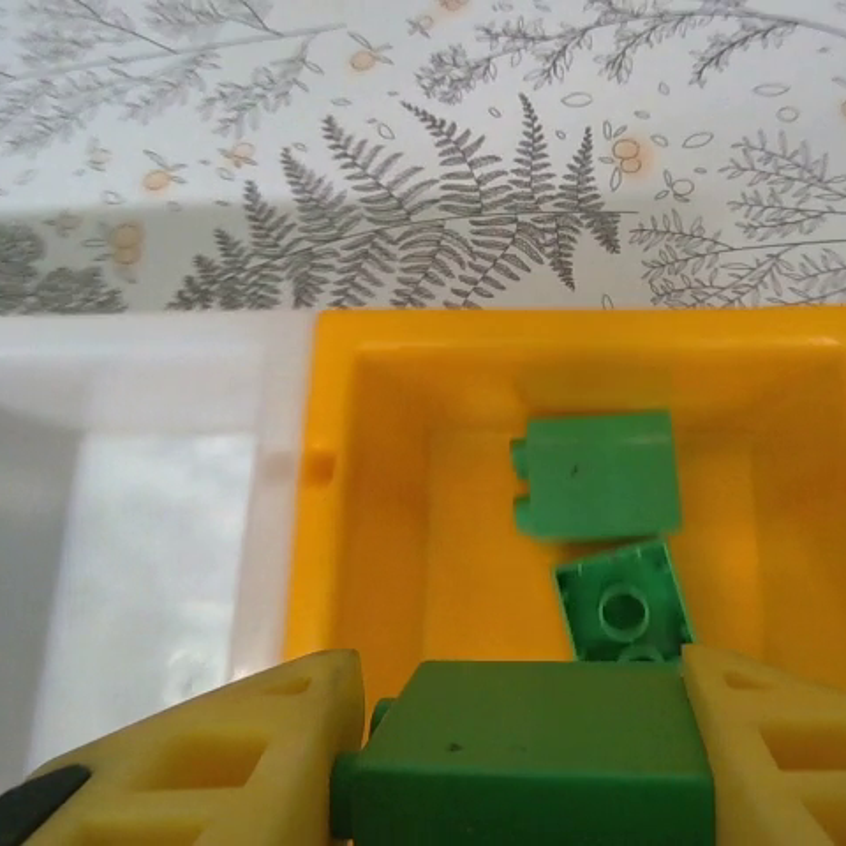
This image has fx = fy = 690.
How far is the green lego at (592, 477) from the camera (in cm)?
17.7
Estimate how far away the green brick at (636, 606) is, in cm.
18.0
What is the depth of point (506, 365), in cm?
14.7
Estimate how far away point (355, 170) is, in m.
0.247
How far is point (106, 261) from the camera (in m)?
0.249
